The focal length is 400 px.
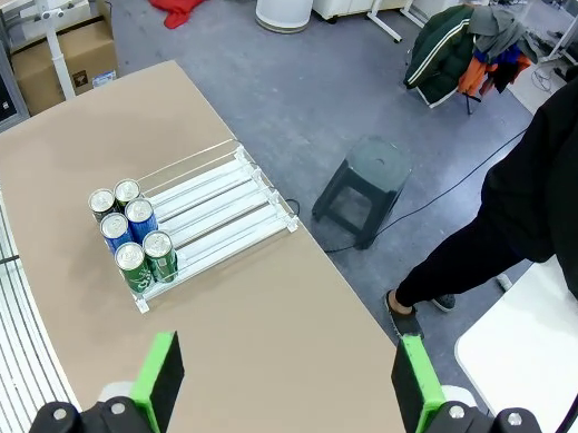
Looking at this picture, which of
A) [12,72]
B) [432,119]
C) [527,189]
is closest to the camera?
[527,189]

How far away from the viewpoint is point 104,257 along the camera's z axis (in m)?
0.78

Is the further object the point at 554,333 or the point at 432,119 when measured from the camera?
the point at 432,119

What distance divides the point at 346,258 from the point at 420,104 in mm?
1311

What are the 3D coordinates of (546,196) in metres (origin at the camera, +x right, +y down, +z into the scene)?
(0.569, -0.050, 0.761)

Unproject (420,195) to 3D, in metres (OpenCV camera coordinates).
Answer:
(0.727, -0.121, 2.140)

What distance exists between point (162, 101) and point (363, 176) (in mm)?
876

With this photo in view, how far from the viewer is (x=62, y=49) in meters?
1.78

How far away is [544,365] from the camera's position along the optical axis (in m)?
0.80

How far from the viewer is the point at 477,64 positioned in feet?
6.78

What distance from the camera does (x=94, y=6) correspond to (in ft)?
6.48

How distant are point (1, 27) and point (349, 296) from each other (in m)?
2.11

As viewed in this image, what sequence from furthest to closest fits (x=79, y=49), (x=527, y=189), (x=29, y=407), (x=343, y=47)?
(x=343, y=47) → (x=79, y=49) → (x=527, y=189) → (x=29, y=407)

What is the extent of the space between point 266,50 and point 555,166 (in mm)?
2191

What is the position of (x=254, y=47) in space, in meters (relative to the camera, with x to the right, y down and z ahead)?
(-0.227, -1.141, 2.533)

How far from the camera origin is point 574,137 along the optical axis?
26.16 inches

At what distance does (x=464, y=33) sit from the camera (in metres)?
1.94

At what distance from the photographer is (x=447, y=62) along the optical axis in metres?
2.15

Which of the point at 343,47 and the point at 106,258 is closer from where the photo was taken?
the point at 106,258

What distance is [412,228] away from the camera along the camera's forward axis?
2.02m

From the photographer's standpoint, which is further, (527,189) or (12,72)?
(12,72)

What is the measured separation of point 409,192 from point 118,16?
7.895 ft

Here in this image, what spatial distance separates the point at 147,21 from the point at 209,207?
2.35 metres
